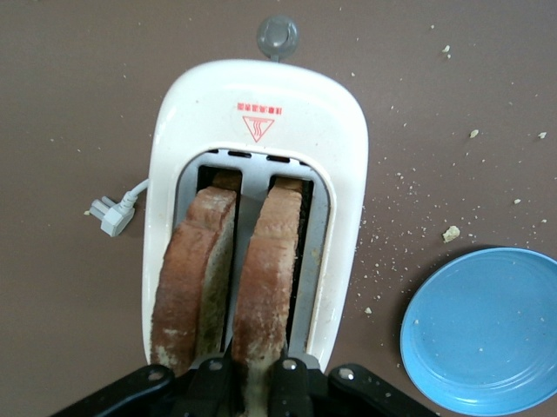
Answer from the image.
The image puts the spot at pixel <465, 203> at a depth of 350mm.
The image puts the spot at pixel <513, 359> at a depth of 379mm.
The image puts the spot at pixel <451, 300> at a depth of 364mm.
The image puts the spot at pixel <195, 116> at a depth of 181mm.
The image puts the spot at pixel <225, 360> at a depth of 120mm.
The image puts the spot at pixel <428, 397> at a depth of 371mm.
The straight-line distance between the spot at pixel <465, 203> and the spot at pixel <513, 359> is 192mm.
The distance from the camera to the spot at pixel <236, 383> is 125mm.
